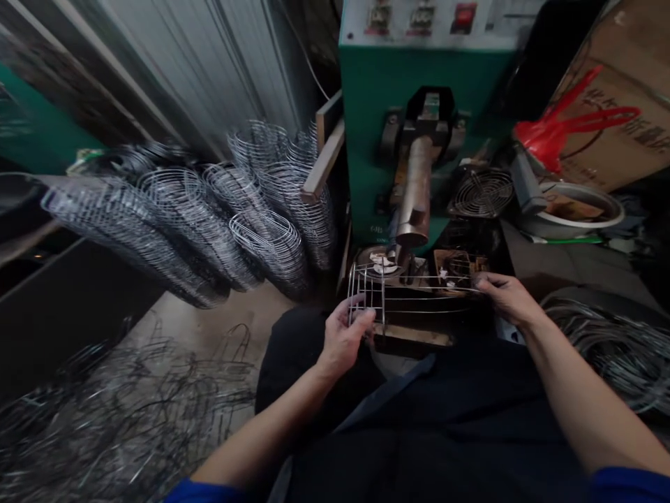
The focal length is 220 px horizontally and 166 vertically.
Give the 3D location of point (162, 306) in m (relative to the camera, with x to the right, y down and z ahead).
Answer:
(-0.785, 0.333, 1.127)

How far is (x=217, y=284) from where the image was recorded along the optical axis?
42.19 inches

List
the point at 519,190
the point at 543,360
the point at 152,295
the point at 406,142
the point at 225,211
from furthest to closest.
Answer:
1. the point at 152,295
2. the point at 225,211
3. the point at 406,142
4. the point at 519,190
5. the point at 543,360

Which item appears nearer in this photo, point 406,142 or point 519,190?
point 519,190

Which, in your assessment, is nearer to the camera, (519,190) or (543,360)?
(543,360)

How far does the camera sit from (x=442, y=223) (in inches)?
29.57

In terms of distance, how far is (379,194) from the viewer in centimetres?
68.0

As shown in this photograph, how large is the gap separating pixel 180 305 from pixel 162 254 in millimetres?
475

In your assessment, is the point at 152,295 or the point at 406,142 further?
the point at 152,295

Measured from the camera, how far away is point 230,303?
43.81 inches

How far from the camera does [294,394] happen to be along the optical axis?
0.975 feet

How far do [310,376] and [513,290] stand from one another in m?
0.340

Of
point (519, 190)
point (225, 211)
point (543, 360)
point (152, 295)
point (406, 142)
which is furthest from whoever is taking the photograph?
point (152, 295)

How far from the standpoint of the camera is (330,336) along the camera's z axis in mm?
326

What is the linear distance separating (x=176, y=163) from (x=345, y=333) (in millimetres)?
1553

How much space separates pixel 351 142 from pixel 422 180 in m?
0.290

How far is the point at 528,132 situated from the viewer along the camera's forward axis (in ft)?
1.419

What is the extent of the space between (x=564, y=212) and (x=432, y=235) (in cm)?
41.2

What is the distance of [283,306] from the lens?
1083mm

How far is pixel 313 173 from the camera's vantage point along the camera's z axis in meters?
0.421

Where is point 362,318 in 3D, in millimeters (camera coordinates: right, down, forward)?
(41, 125, 311)

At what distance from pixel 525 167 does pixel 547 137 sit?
0.681ft

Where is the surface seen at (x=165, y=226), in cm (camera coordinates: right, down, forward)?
(-47.0, -9.4, 68.5)
